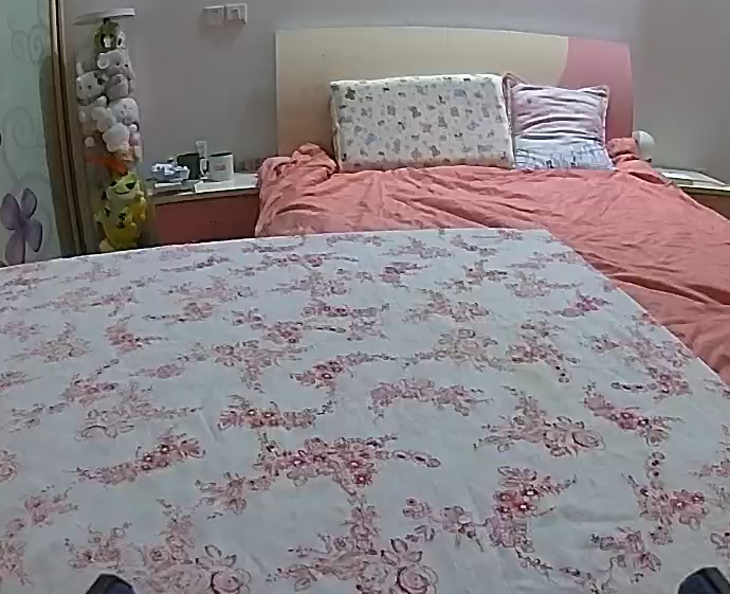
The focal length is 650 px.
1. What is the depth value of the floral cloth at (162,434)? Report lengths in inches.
13.6
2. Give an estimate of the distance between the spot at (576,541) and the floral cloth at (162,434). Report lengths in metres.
0.225
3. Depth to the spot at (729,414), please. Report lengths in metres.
0.355
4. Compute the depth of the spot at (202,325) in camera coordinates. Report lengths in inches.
18.9
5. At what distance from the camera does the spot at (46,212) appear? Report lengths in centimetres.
220.3
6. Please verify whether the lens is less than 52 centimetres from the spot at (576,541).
yes
